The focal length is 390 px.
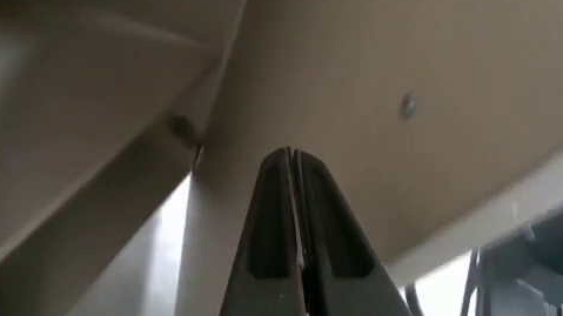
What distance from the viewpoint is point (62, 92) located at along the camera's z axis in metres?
0.362

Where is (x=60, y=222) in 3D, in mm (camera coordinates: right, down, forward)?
(-322, 94, 537)

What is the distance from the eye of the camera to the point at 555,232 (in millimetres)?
394

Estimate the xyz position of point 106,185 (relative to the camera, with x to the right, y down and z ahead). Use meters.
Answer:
(-0.281, 0.043, 0.599)

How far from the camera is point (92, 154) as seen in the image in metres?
0.334

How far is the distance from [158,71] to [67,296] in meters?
0.327

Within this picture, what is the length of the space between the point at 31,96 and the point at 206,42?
21.9 cm

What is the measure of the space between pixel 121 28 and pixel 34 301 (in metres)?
0.364

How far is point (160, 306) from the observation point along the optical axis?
0.649 m

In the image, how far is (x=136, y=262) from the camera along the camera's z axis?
67.1cm

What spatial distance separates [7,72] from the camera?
35.0 cm

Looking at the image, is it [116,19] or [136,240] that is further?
[136,240]

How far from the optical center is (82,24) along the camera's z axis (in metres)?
0.427

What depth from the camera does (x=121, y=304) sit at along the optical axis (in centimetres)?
62.1

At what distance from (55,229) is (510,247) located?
583 mm

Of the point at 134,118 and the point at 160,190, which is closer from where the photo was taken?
the point at 134,118

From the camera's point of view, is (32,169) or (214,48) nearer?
(32,169)

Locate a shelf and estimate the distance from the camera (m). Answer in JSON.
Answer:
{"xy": [66, 282], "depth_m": 0.500}
